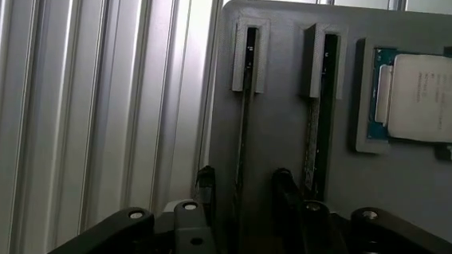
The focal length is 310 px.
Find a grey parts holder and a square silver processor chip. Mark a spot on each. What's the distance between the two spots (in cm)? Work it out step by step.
Grey parts holder: at (403, 178), depth ≈ 16.5 cm
Square silver processor chip: at (430, 91), depth ≈ 15.0 cm
Difference in the image plane ≈ 4.6 cm
Depth difference = 16.5 - 15.0 = 1.5 cm
Straight-line distance = sqrt(difference in the image plane^2 + depth difference^2) = sqrt(4.6^2 + 1.5^2) = 4.8 cm
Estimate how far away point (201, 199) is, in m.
0.121
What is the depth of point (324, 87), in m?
0.146
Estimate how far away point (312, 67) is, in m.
0.145
